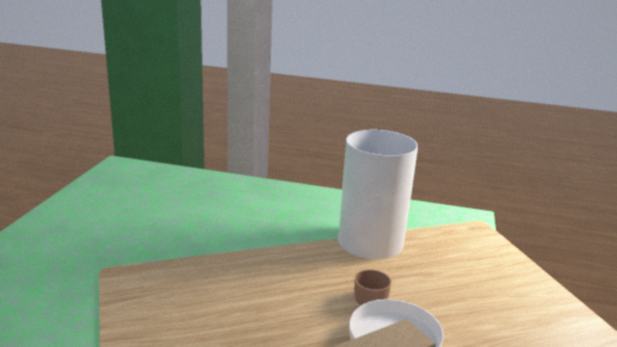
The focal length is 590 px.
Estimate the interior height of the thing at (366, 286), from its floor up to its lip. 3.1 centimeters
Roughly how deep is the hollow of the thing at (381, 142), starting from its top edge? 16.9 centimeters
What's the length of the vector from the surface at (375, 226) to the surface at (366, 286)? 10.0 centimeters
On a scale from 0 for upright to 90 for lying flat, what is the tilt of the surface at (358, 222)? 0 deg
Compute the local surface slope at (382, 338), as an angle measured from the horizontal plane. 0 deg
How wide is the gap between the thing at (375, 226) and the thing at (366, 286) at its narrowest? 8.0 centimeters
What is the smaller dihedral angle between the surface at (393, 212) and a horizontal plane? 90 deg
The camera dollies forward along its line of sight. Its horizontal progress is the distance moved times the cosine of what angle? 24 deg
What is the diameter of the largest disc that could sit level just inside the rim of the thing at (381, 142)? 10.6 centimeters
